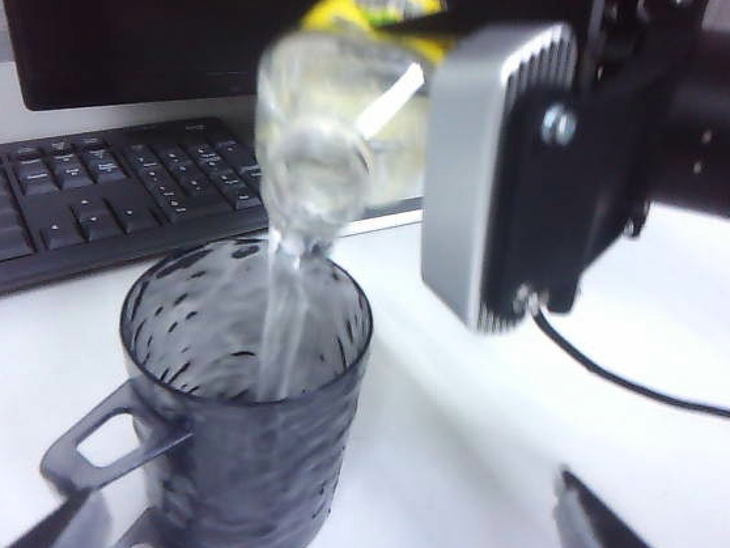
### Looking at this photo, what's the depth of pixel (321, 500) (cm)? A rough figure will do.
~21 centimeters

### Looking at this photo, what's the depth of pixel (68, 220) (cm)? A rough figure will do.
~32 centimeters

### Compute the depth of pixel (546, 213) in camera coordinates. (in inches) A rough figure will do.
~5 inches

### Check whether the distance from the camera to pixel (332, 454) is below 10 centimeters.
no

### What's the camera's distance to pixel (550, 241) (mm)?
~137 millimeters

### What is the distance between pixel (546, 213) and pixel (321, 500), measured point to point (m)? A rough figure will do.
~0.14 meters

